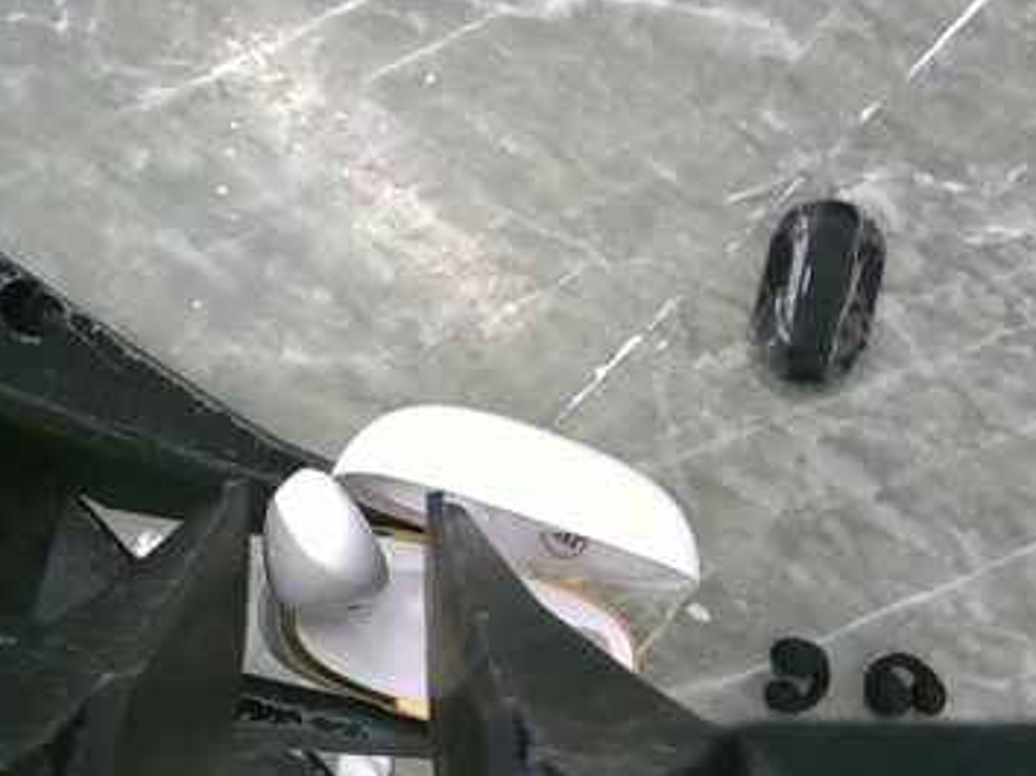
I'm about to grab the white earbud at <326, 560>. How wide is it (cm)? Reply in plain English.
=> The span of the white earbud at <326, 560> from edge to edge is 1.4 centimeters.
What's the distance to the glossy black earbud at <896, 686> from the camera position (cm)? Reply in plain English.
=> The glossy black earbud at <896, 686> is at a depth of 39.5 centimeters.
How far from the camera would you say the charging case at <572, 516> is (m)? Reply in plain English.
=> Seen from the camera, the charging case at <572, 516> lies at a depth of 0.150 meters.
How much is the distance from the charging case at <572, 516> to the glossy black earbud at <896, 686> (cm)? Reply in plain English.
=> A straight line from the charging case at <572, 516> to the glossy black earbud at <896, 686> would be 30.3 centimeters long.
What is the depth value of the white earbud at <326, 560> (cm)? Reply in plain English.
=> Seen from the camera, the white earbud at <326, 560> lies at a depth of 14.2 centimeters.
